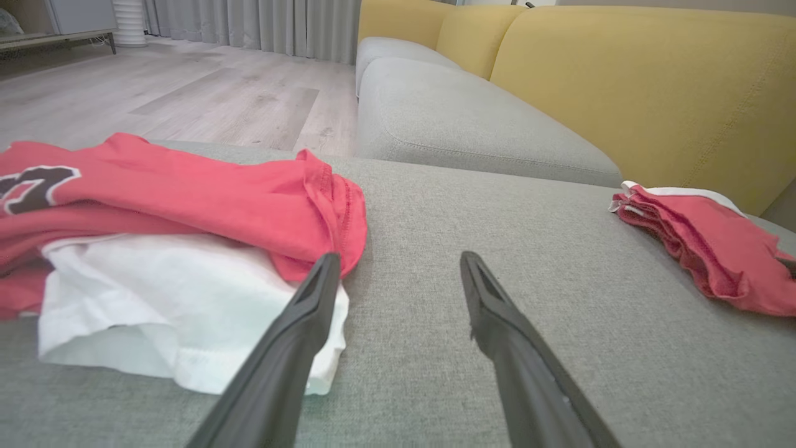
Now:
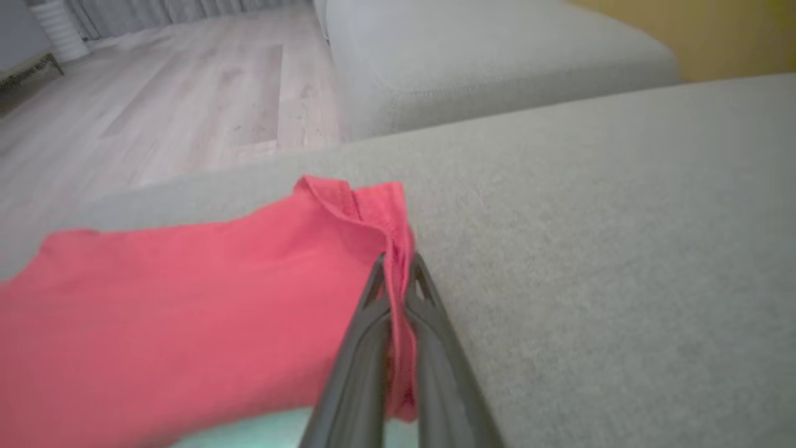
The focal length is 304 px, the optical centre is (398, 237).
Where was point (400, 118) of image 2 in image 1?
[394, 160]
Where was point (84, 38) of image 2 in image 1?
[145, 31]
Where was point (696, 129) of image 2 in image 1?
[590, 204]
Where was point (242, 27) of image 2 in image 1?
[288, 66]
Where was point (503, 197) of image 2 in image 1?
[438, 203]
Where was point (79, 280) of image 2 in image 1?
[133, 164]
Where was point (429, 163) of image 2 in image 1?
[398, 176]
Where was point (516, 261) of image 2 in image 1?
[429, 232]
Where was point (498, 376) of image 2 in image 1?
[392, 276]
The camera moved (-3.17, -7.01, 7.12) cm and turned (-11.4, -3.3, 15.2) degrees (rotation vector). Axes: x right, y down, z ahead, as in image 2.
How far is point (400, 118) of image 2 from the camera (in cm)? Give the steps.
Same point in image 1: (394, 160)
Lens distortion: small
With the camera's turn undone = (394, 160) rotated by (11.4, 3.3, -15.2) degrees = (382, 94)
Disparity in y = 94 - 118 = -24 px
Pixels from centre = 94 - 237 = -143 px
Depth = (focal length · move down - pixels from centre · move ahead) / disparity = (304 · (-7.01) - (-143) · 7.12) / (-24) = (-2131.04 - (-1018.16)) / (-24) = -1112.88 / (-24) = 46.4 cm
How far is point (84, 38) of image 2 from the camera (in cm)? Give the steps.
Same point in image 1: (145, 31)
Lens distortion: too large to triangulate
Estimated depth ≈ 248.1 cm
